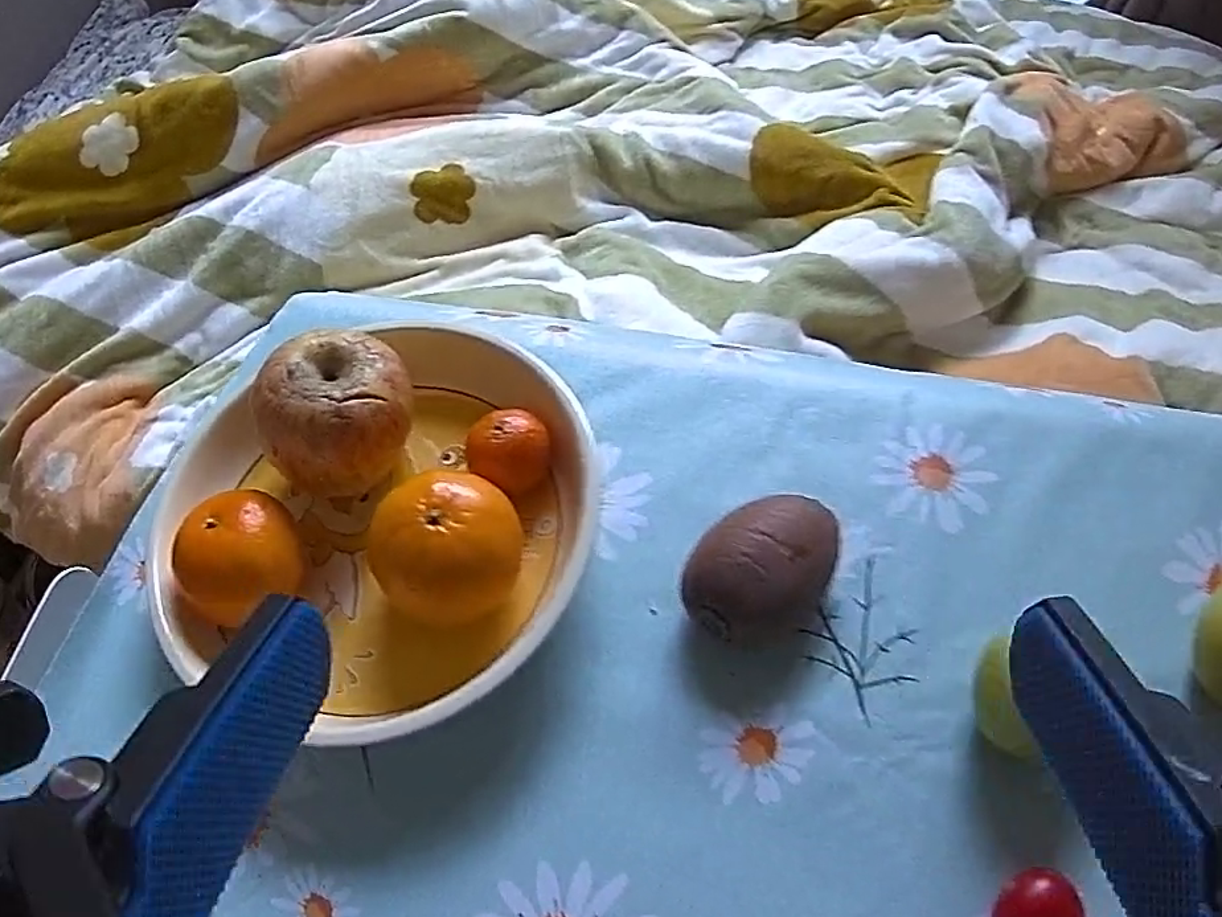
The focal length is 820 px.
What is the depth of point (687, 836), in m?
0.243
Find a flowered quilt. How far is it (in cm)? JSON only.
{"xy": [709, 131], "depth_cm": 75.0}
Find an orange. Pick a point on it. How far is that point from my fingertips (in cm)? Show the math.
Where the fingertips would meet: pixel (669, 602), depth ≈ 12.9 cm
Orange: pixel (445, 537), depth ≈ 26.7 cm
Forward = object depth - fingertip depth = 26.7 - 12.9 = 13.8 cm
Right of the fingertips ≈ -7.5 cm
Down from the fingertips ≈ 1.8 cm
Distance = √(forward² + right² + down²) = √(13.8² + (-7.5)² + 1.8²) = 15.8 cm
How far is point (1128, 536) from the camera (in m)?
0.302
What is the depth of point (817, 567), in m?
0.279
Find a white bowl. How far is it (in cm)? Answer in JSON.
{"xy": [451, 359], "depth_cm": 36.2}
